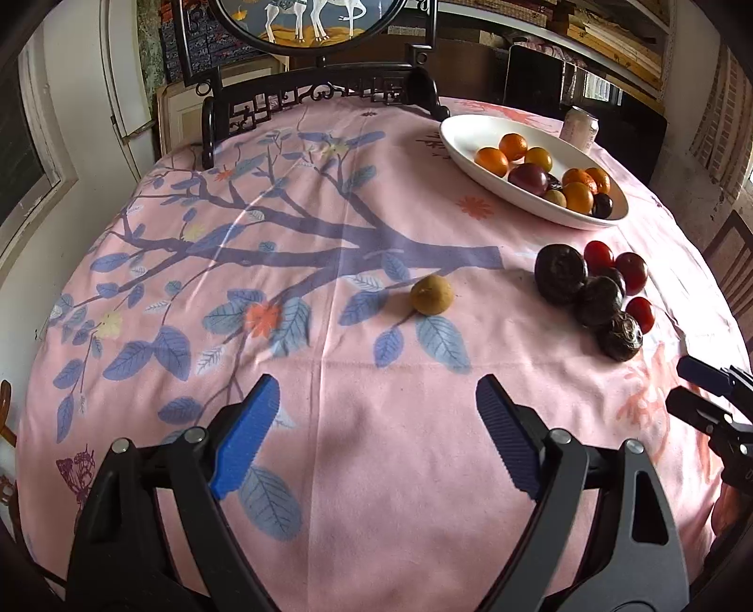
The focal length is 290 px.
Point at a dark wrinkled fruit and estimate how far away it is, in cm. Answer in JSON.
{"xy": [560, 266], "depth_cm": 17.7}
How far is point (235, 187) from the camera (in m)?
0.27
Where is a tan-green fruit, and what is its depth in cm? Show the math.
Location: (432, 296)
Edges: (413, 306), (450, 285)
Span in the image = √((450 − 413)² + (306 − 285)²) = 43 px
True span ≈ 2.6 cm
Depth = focal length × true span ÷ span in the image = 290 × 2.6 ÷ 43 = 17.5 cm
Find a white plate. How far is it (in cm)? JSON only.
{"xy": [464, 132], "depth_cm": 32.6}
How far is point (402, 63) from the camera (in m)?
0.37
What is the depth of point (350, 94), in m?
0.39
